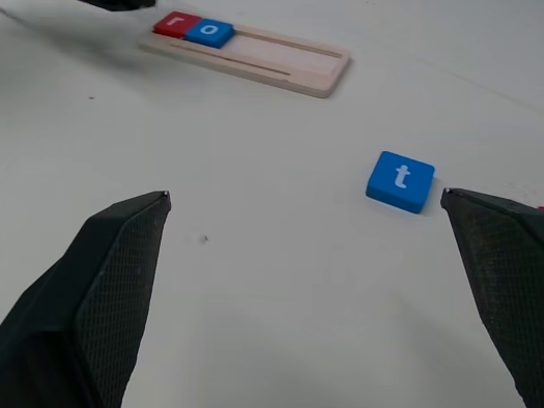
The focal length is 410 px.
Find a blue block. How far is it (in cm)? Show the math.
Position in the image: (401, 180)
Opposite edges: (373, 173), (428, 191)
Apparent size = sqrt((428 - 373)^2 + (191 - 173)^2) = 58 px
Actual size: about 3.0 cm
Depth = focal length * actual size / apparent size = 410 * 3.0 / 58 = 21.2 cm
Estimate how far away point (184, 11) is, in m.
0.376
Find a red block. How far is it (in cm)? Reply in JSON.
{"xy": [175, 23], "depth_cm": 34.1}
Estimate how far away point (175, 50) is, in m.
0.323
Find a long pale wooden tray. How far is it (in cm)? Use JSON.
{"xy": [303, 66], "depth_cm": 31.3}
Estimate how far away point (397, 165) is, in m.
0.228
